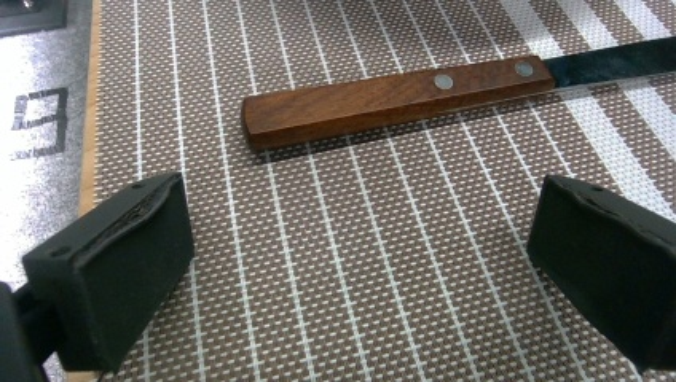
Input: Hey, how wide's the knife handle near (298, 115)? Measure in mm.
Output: 15 millimeters.
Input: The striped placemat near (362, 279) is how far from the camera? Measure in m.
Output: 0.092 meters.
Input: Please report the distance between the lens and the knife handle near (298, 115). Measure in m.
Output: 0.099 meters.
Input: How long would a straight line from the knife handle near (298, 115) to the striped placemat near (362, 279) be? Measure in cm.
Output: 4.9 centimeters.
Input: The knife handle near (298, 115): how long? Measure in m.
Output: 0.099 meters.
